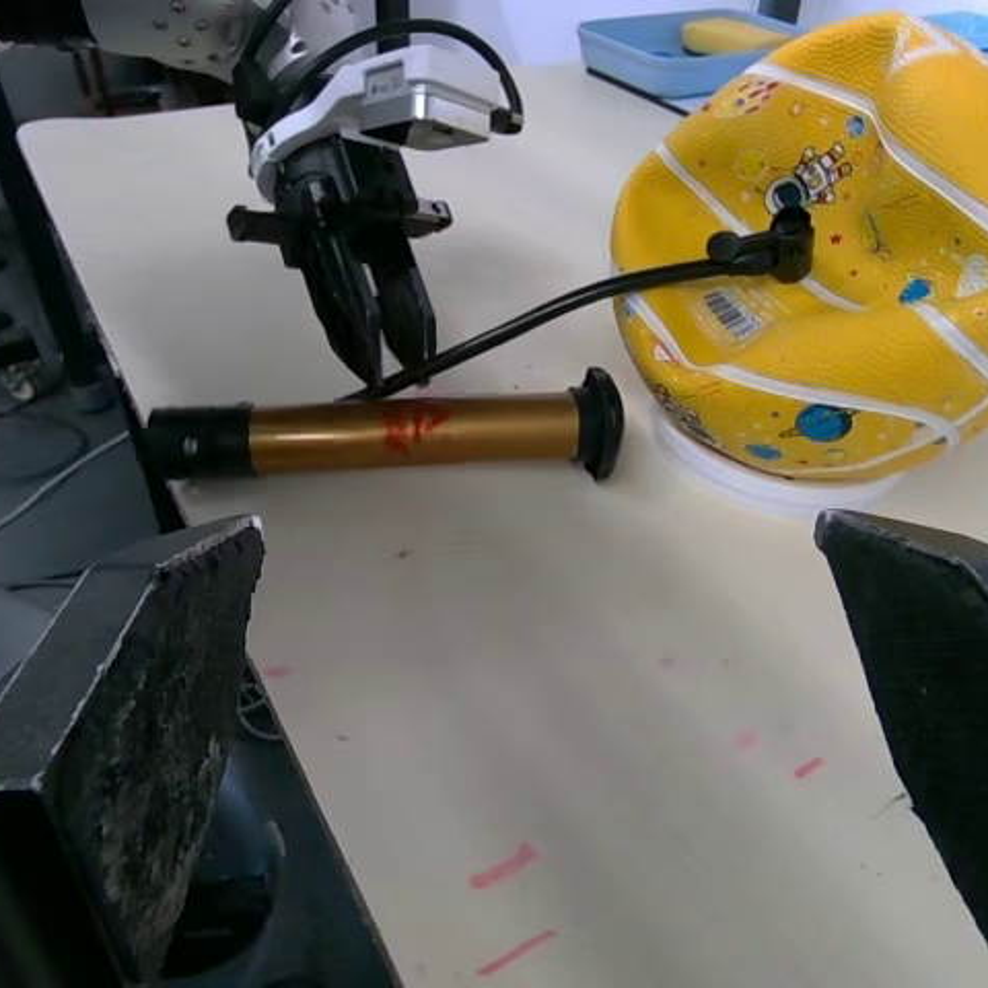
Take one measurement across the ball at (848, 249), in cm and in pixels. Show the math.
Real size ≈ 16.1 cm
Edge pixels: (753, 65), (949, 443)
Size in pixels = √((949 − 753)² + (443 − 65)²) = 426 px
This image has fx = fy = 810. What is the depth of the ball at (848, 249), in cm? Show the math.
Depth = focal length × real size / size in pixels = 810 × 16.1 / 426 = 30.6 cm
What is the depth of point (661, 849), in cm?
22.4
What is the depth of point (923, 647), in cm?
8.0
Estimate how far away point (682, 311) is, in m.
0.314
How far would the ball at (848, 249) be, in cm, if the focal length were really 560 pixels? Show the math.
Depth = focal length × real size / size in pixels = 560 × 16.1 / 426 = 21.2 cm
